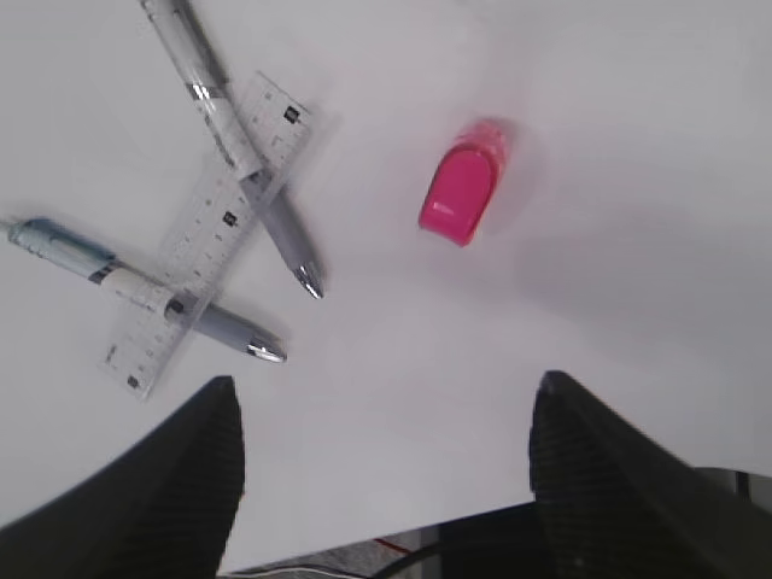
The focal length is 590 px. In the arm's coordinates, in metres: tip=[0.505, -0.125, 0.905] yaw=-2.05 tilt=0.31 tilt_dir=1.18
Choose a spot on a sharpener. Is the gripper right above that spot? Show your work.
Sharpener: at (461, 197)
Where the gripper would land: (455, 240)
Gap right in the picture ≈ 0.002 m
Gap up in the picture ≈ 0.016 m
Picture right, in the arm's axes = (cos(yaw), sin(yaw)) = (cos(-2.05), sin(-2.05)) = (-0.461, -0.887)
Picture up, in the arm's axes = (-sin(yaw), cos(yaw)) = (0.887, -0.461)
Move = gap right × picture right + gap up × picture up = 0.002 × (-0.461, -0.887) + 0.016 × (0.887, -0.461) = (0.013, -0.009) m
Target = tip + move = (0.505, -0.125) + (0.013, -0.009) = (0.518, -0.134) m
Distance to move = √(0.013² + (-0.009)²) = 0.016 m
Lined up (within 0.02 m)? 0.016 < 0.02, so yes
